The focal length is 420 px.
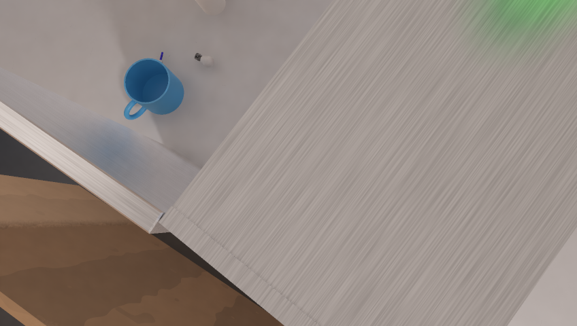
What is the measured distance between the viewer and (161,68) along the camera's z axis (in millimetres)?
810

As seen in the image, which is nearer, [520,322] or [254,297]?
[254,297]

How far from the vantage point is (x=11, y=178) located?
49.46 inches

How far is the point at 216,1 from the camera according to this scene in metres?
0.803

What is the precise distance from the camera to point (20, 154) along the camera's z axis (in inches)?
65.95

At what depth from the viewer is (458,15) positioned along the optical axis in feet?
0.754

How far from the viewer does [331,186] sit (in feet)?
0.731

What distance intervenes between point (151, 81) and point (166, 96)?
10.0 centimetres

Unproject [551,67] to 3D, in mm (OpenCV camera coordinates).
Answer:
(141, -51, 222)

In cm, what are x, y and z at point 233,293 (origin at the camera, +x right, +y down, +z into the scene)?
(-19.7, 46.8, 149.3)

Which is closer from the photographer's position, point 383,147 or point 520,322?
point 383,147

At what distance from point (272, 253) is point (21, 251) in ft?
2.852

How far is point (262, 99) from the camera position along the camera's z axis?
23.2 cm

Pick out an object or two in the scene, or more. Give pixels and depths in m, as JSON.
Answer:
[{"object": "mug", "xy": [151, 87], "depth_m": 0.837}]

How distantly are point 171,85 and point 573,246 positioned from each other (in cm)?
78.0

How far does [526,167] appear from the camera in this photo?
0.709 ft

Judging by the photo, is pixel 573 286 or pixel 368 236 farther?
pixel 573 286

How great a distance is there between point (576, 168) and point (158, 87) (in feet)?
2.497
